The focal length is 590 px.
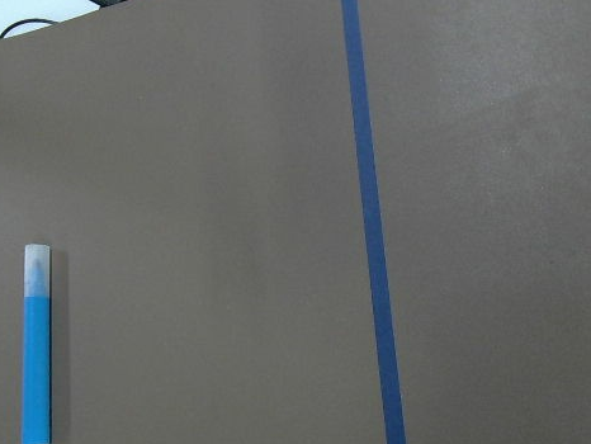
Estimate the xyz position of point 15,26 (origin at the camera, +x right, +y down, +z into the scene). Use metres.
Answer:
(-0.287, -0.201, 0.617)

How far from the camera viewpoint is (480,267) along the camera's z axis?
309 mm

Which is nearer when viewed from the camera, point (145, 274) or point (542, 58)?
point (542, 58)

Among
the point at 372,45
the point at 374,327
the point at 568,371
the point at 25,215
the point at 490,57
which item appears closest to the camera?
the point at 568,371

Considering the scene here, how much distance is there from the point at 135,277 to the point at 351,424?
16.5 centimetres

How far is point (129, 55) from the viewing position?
1.388ft

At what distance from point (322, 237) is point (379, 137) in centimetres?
6.8

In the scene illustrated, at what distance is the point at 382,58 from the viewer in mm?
360

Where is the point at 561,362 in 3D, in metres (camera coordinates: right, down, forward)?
(0.132, 0.069, 0.284)

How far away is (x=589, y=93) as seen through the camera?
315mm

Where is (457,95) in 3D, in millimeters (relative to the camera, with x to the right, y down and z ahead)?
(93, -72, 339)

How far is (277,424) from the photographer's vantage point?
32.0 cm

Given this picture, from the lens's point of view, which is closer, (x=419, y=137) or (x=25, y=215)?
(x=419, y=137)

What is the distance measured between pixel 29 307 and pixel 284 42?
0.237 m

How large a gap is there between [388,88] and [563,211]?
0.404 feet

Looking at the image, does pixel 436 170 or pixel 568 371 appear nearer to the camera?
pixel 568 371

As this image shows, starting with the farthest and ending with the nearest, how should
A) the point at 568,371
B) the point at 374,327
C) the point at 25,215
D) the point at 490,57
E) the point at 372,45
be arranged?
the point at 25,215 → the point at 372,45 → the point at 490,57 → the point at 374,327 → the point at 568,371

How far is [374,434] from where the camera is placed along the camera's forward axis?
0.991 ft

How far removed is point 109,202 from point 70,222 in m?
0.032

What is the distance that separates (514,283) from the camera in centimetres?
30.1

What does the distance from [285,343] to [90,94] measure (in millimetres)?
232

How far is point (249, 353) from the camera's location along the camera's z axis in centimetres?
33.6

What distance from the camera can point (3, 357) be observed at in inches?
15.35
